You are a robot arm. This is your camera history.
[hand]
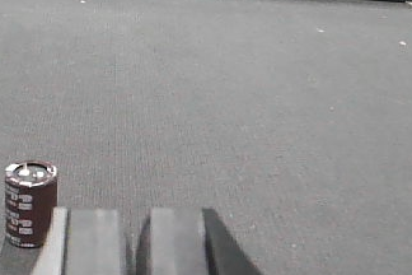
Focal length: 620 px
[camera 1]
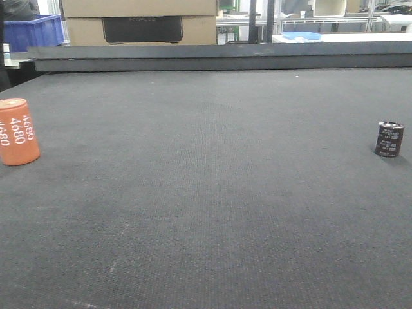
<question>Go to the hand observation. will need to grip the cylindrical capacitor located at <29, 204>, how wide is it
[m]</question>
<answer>0.031m</answer>
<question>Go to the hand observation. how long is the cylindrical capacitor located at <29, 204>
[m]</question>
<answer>0.052m</answer>
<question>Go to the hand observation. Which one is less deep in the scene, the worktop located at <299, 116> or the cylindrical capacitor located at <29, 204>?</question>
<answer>the cylindrical capacitor</answer>
